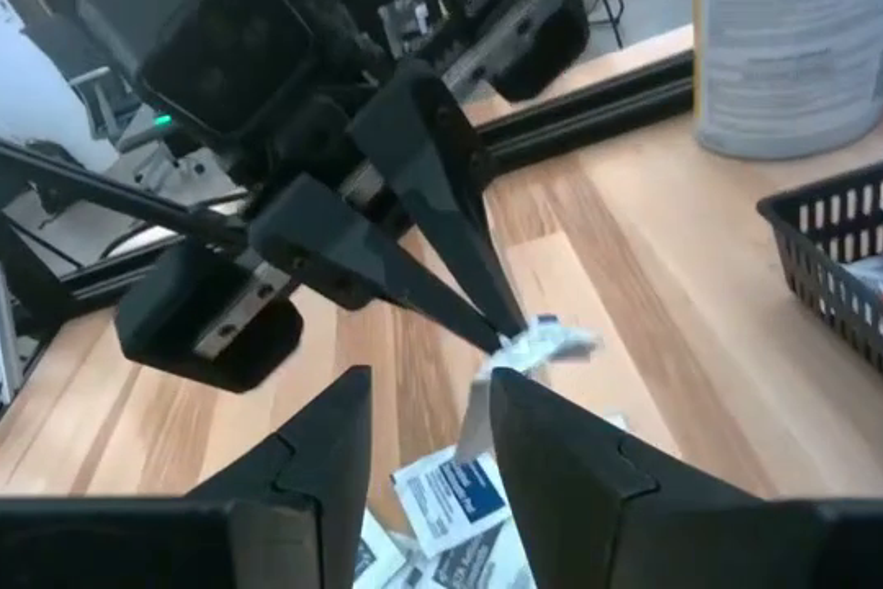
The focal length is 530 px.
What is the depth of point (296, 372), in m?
0.370
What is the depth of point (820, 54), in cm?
30.5
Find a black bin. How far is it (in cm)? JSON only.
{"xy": [833, 228], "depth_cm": 25.7}
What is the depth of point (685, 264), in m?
0.314
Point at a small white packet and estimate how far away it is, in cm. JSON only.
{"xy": [448, 491], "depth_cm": 25.8}
